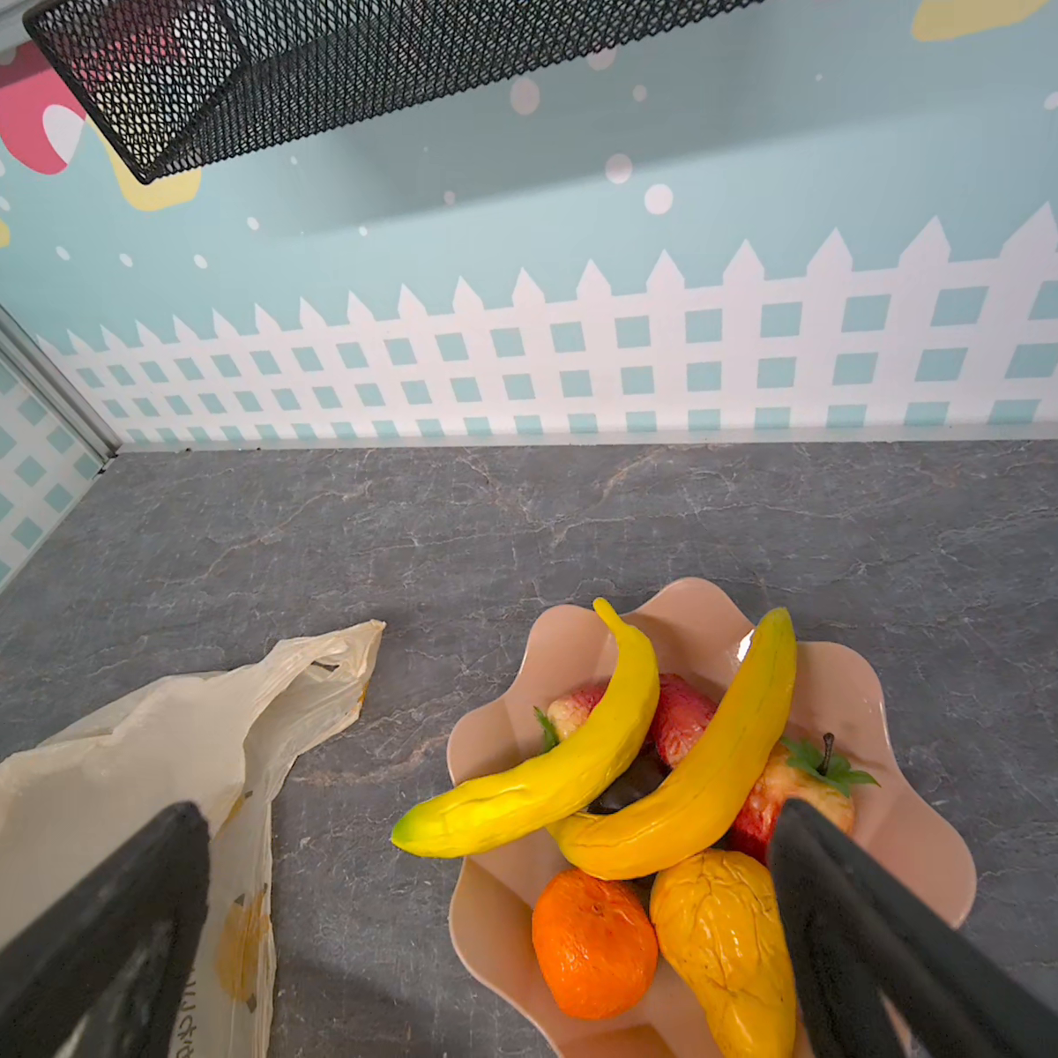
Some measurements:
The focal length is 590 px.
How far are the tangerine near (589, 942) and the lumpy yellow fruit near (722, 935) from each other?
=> Around 6.0 centimeters
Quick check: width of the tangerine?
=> Around 5.7 centimeters
